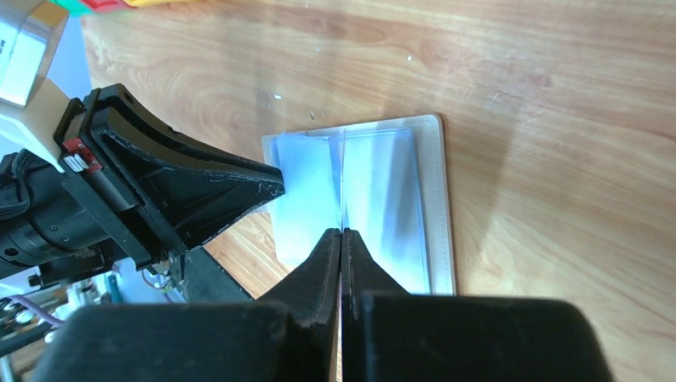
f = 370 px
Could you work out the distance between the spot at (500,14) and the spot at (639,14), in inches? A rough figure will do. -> 2 in
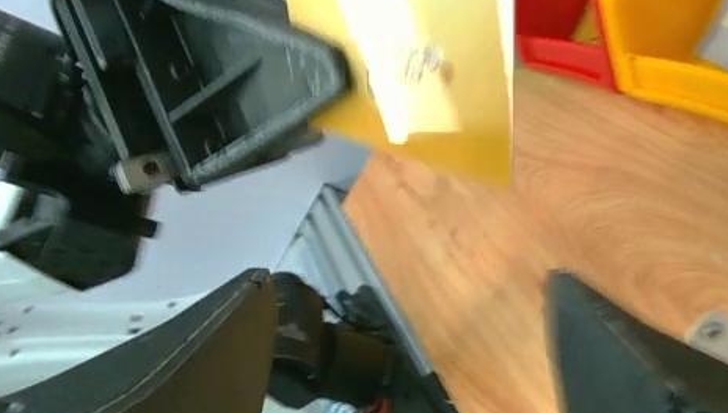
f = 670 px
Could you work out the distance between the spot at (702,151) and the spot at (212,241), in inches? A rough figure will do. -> 23 in
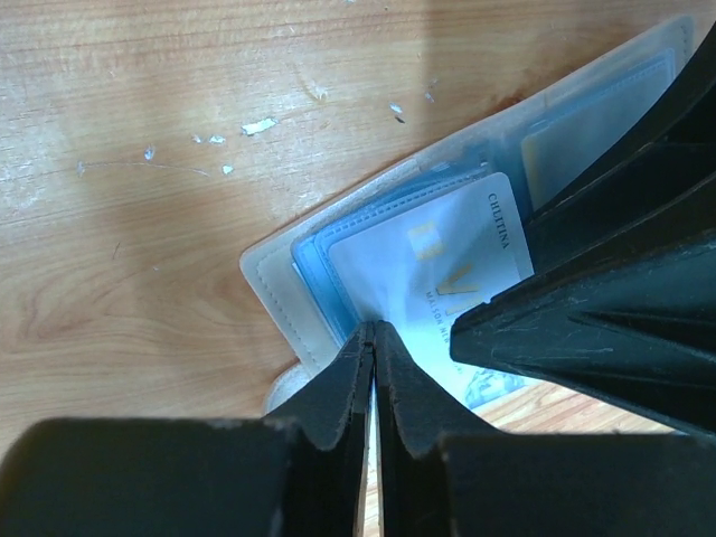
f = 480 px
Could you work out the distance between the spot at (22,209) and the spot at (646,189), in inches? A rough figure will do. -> 6 in
